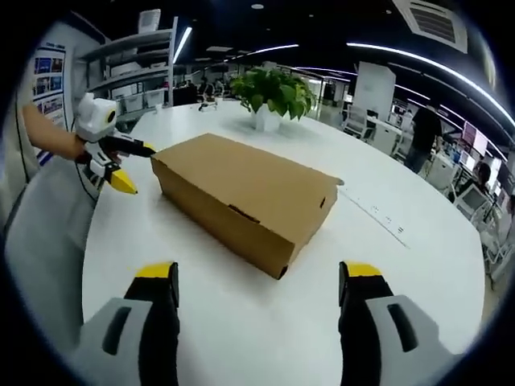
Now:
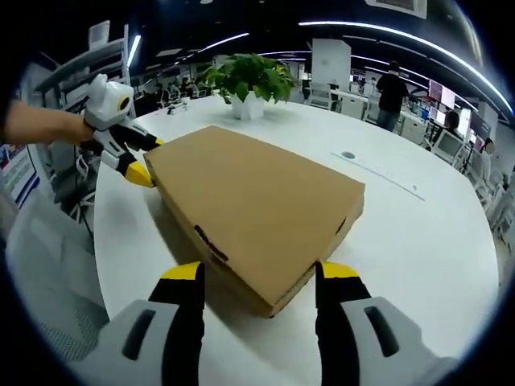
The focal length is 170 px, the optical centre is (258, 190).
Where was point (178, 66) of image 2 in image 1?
[226, 64]
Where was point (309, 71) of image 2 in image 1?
[352, 93]
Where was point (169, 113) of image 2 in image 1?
[200, 110]
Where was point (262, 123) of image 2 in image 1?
[274, 136]
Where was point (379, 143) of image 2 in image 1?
[384, 177]
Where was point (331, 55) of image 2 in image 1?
[375, 81]
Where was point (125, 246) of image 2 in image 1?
[117, 208]
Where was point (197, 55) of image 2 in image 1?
[246, 57]
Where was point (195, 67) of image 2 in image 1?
[243, 68]
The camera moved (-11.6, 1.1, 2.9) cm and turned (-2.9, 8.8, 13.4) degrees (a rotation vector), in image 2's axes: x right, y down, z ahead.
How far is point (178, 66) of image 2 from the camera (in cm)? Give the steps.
Same point in image 1: (226, 64)
Lens distortion: too large to triangulate
Depth by eye ≈ 466.4 cm
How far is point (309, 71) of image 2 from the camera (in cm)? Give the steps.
Same point in image 1: (352, 93)
Lens distortion: too large to triangulate
Depth by eye ≈ 451.7 cm
